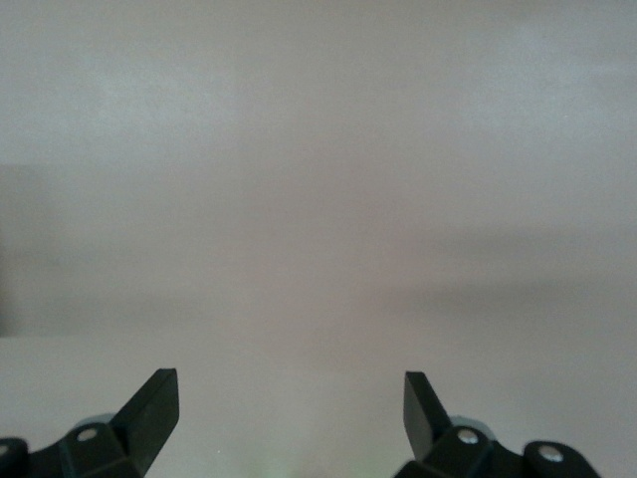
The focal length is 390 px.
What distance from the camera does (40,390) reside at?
59.0 centimetres

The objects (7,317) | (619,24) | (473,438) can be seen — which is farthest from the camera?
(7,317)

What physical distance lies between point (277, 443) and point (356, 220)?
37.6cm

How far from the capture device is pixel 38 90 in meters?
0.50

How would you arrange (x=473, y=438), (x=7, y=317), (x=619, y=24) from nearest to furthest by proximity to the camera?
(x=473, y=438), (x=619, y=24), (x=7, y=317)

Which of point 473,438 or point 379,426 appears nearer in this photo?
point 473,438

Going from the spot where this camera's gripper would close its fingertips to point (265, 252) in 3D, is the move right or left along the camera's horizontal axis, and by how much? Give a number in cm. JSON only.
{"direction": "left", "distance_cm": 6.7}

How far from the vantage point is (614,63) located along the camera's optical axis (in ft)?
1.57

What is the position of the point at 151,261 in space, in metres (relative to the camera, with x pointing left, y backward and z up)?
(0.239, -0.543, -0.029)

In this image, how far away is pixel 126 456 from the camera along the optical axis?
4.37 inches

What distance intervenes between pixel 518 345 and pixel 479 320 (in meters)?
0.07

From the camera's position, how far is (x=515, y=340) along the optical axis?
56.0 cm

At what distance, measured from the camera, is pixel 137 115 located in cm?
50.1

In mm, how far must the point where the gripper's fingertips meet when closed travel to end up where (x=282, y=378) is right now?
444

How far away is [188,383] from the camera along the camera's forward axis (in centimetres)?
58.4

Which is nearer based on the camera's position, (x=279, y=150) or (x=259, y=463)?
(x=279, y=150)

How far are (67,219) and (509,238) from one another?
24.13 inches

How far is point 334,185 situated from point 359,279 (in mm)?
136

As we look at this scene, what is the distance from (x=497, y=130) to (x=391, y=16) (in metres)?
0.20

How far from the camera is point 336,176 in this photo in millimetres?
513

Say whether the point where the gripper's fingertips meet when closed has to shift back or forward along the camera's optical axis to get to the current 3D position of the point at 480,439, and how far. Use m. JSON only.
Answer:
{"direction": "back", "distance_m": 0.063}

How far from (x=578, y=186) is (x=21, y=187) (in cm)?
75.6

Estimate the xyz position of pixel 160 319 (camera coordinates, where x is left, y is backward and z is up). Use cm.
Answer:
(23.5, -56.2, -11.5)

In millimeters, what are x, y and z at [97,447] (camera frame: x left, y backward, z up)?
(60, -102, -55)

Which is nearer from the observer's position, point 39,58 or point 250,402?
point 39,58

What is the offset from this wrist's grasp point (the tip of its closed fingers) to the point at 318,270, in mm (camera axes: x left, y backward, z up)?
(-7, -378, 18)

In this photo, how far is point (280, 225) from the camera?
52.9 cm
